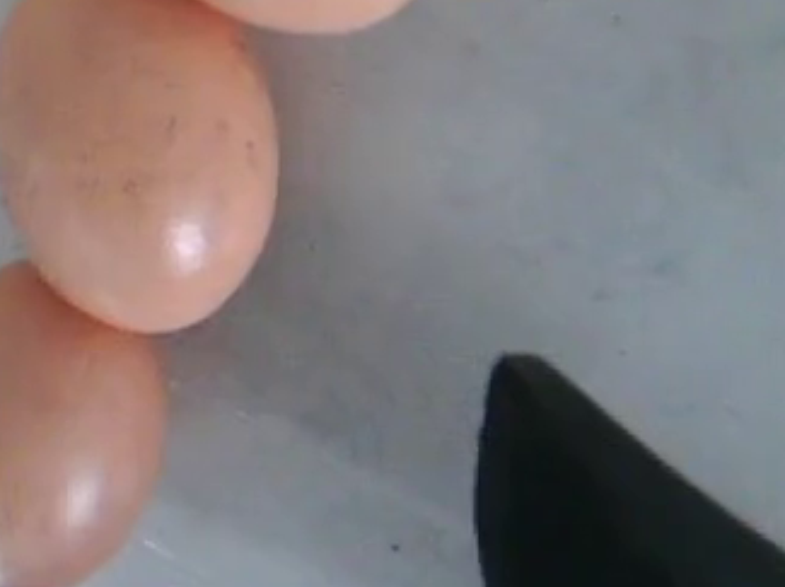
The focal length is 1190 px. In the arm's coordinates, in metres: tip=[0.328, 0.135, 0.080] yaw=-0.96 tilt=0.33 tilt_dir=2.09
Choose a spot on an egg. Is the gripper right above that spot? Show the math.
Egg: at (59, 431)
Where the gripper would land: (378, 167)
Offset right in the image ≈ -0.036 m
Offset up in the image ≈ -0.029 m
Image right, in the arm's axes = (cos(yaw), sin(yaw)) = (cos(-0.96), sin(-0.96)) = (0.574, -0.819)
Image up, in the arm's axes = (-sin(yaw), cos(yaw)) = (0.819, 0.574)
Move = offset right * image right + offset up * image up = -0.036 * (0.574, -0.819) + (-0.029) * (0.819, 0.574) = (-0.044, 0.013) m
Goal = tip + move = (0.328, 0.135) + (-0.044, 0.013) = (0.284, 0.148) m
Length of the move = sqrt((-0.044)^2 + 0.013^2) = 0.046 m
Lined up (within 0.02 m)? 0.046 >= 0.02, so no
